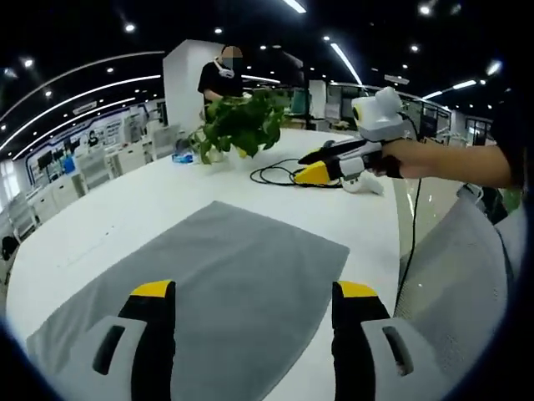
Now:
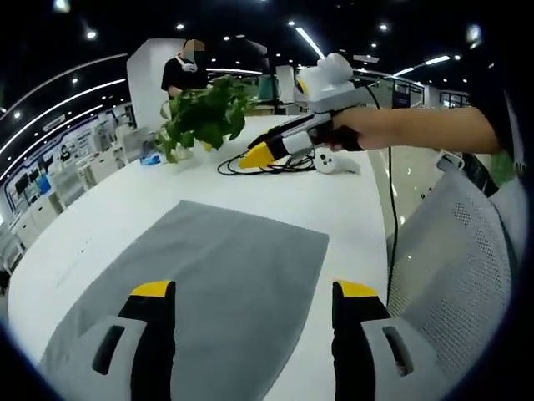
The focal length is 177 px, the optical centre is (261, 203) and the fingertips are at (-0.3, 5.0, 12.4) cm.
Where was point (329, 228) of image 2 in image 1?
[349, 241]
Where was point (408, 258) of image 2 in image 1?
[418, 276]
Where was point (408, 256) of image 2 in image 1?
[418, 274]
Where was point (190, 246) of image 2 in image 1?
[220, 243]
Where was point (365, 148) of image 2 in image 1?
[404, 176]
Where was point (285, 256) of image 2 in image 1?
[307, 263]
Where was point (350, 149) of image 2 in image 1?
[391, 175]
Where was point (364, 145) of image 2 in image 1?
[403, 174]
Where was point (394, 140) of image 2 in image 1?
[429, 172]
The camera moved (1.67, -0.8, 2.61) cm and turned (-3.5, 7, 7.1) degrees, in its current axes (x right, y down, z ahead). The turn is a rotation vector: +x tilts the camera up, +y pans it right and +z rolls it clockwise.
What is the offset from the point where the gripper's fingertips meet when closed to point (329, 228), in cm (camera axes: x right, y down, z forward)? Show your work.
Same point in image 1: (349, 241)
Lens distortion: small
Corrected for the turn = (349, 241) rotated by (3.5, -7, -7.1) degrees = (326, 219)
Parallax in y = 219 - 228 = -9 px, too small to triangulate
Depth by eye ≈ 29.1 cm
Right of the camera ≈ 11.8 cm
Down from the camera ≈ 4.3 cm
From the fingertips = (right, down, depth) - fingertips = (11.8, 4.3, 29.1) - (-0.3, 5.0, 12.4) = (12.1, -0.7, 16.7) cm
Would the fingertips close on that exact spot? no
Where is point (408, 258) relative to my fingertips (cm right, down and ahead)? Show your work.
Same point in image 1: (418, 276)
Lens distortion: too large to triangulate
Depth by eye ≈ 18.9 cm
Right of the camera ≈ 22.4 cm
Down from the camera ≈ 8.4 cm
From the fingertips = (right, down, depth) - fingertips = (22.4, 8.4, 18.9) - (-0.3, 5.0, 12.4) = (22.7, 3.4, 6.5) cm
Would the fingertips close on that exact spot? no
